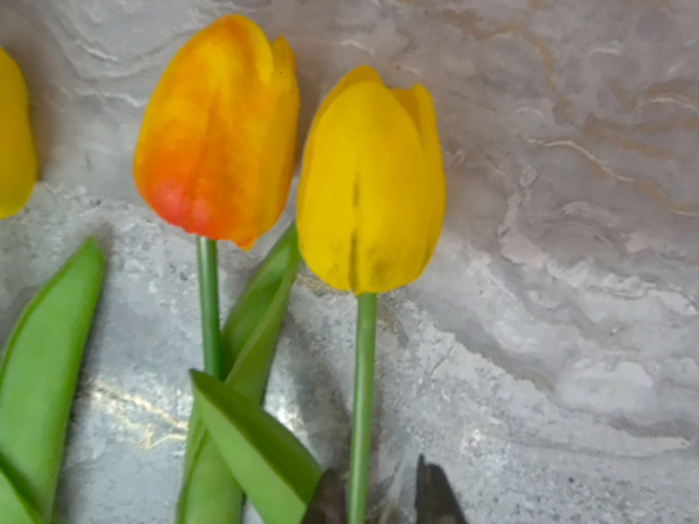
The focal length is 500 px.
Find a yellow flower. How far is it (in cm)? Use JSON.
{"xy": [372, 173], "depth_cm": 10.1}
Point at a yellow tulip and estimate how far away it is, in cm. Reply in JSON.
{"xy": [217, 132], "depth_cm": 10.1}
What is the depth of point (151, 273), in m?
0.143
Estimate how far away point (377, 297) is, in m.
0.126
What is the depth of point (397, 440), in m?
0.146
